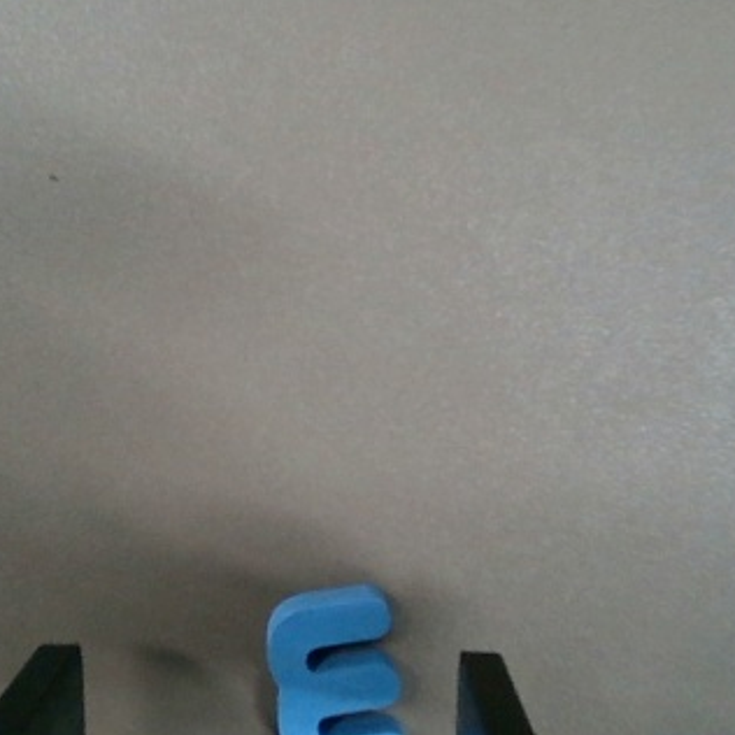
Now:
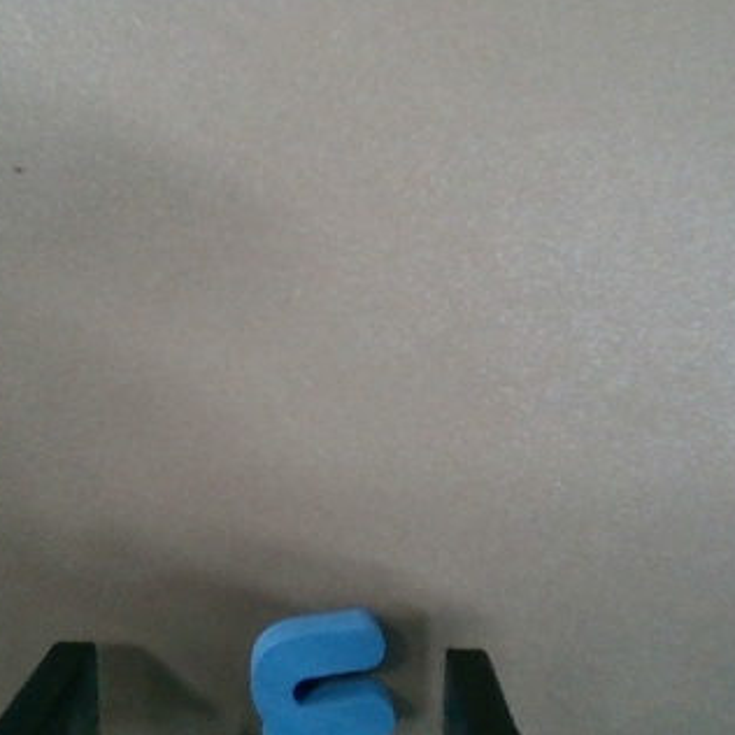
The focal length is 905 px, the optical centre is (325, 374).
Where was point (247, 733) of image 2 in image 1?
[261, 700]
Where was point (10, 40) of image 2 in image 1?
[46, 59]
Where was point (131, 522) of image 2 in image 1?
[156, 502]
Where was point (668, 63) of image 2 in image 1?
[652, 77]
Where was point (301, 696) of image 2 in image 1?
[313, 664]
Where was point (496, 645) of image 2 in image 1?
[496, 619]
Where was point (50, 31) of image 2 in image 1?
[82, 50]
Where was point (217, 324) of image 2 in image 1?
[235, 319]
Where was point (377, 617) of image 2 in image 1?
[384, 591]
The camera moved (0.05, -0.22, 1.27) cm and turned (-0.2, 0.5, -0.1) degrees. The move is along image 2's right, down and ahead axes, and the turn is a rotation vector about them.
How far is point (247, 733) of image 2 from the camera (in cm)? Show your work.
In image 1: (261, 700)
Lens distortion: small
Without the rotation = (261, 700) rotated by (0.2, -0.5, 0.1) degrees = (253, 697)
Disparity in y = 697 - 733 = -36 px
Pixels from centre = 697 - 374 = 323 px
Depth = (focal length × move down - pixels from centre × move ahead) / disparity = (905 × (-0.22) - 323 × 1.27) / (-36) = (-199.1 - 410.21) / (-36) = -609.31 / (-36) = 16.9 cm
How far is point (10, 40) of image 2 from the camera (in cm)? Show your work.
In image 1: (46, 59)
Lens distortion: small
Without the rotation = (46, 59) rotated by (0.2, -0.5, 0.1) degrees = (38, 54)
Disparity in x = 38 - 10 = 28 px
Pixels from centre = 38 - 325 = -287 px
Depth = (focal length × move right - pixels from centre × move ahead) / disparity = (905 × 0.05 - (-287) × 1.27) / 28 = (45.25 - (-364.49)) / 28 = 409.74 / 28 = 14.6 cm
